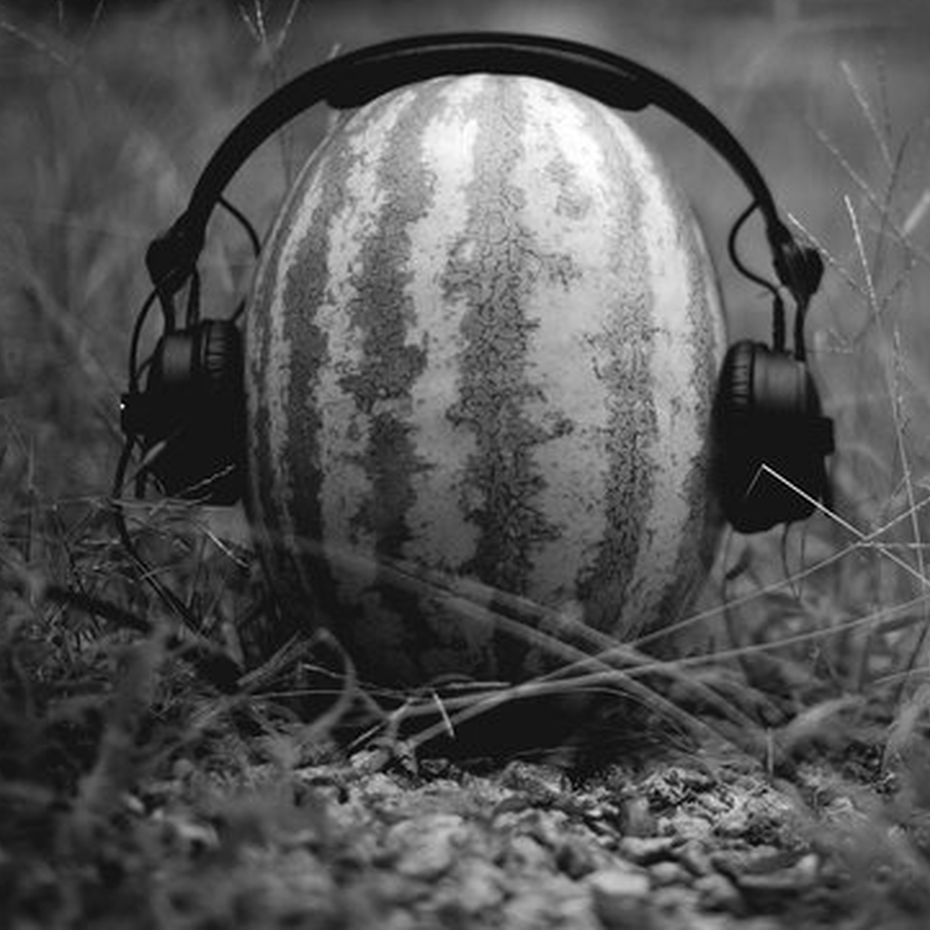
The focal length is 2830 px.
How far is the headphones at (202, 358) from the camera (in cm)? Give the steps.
Edges: (146, 272), (824, 272)
Real size ≈ 23.7 cm
Apparent size = 824 - 146 = 678 px
Distance = focal length · real size / apparent size = 2830 · 23.7 / 678 = 98.9 cm
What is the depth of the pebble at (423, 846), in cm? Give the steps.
Edges: (387, 835), (467, 835)
Real size ≈ 2.6 cm
Apparent size = 467 - 387 = 80 px
Distance = focal length · real size / apparent size = 2830 · 2.6 / 80 = 92.0 cm
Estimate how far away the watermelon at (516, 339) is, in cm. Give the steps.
Edges: (486, 73), (486, 680)
Real size ≈ 20.6 cm
Apparent size = 680 - 73 = 607 px
Distance = focal length · real size / apparent size = 2830 · 20.6 / 607 = 96.0 cm
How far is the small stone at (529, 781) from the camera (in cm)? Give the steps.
Edges: (501, 772), (564, 788)
Real size ≈ 2.3 cm
Apparent size = √((564 - 501)² + (788 - 772)²) = 65 px
Distance = focal length · real size / apparent size = 2830 · 2.3 / 65 = 100.1 cm
